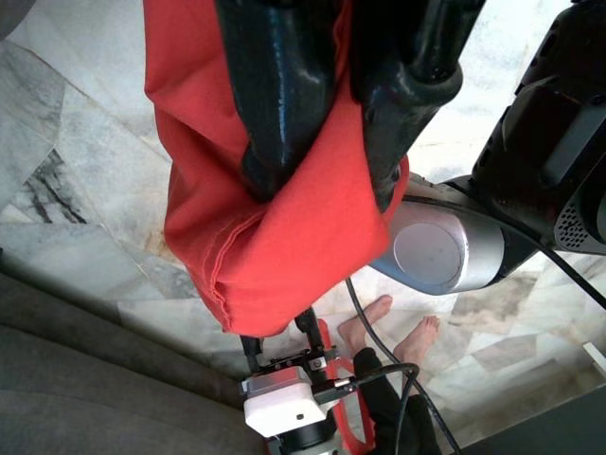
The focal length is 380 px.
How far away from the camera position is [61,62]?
74.4 centimetres

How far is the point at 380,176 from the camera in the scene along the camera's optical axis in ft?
0.238

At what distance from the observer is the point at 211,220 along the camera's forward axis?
98 millimetres

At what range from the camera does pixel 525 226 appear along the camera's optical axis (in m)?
0.250

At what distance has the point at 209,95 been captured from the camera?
0.091 metres

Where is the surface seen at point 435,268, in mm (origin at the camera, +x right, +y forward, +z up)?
(102, 293, -33)

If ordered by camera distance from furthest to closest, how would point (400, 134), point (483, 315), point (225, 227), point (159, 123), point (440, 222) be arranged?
point (483, 315), point (440, 222), point (159, 123), point (225, 227), point (400, 134)

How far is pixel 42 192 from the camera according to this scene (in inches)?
35.20

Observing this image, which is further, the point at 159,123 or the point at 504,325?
the point at 504,325

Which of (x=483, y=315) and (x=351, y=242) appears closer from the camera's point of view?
(x=351, y=242)

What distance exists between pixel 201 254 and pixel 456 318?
1.535 metres

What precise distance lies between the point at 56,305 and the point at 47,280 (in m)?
0.123

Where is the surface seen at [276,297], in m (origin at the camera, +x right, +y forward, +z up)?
(-0.007, 0.093, -0.017)

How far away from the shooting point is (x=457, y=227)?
27.3cm

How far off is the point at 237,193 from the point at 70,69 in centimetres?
86.3

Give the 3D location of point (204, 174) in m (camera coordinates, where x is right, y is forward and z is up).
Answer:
(-0.027, 0.101, 0.014)

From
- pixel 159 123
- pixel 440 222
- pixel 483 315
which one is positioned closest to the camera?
pixel 159 123

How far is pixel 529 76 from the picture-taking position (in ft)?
0.803

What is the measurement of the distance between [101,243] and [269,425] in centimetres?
92.6

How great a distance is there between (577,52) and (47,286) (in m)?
1.256

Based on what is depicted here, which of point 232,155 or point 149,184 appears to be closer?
point 232,155

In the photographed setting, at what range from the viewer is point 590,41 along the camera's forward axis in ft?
0.644

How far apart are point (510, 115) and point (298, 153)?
0.237m
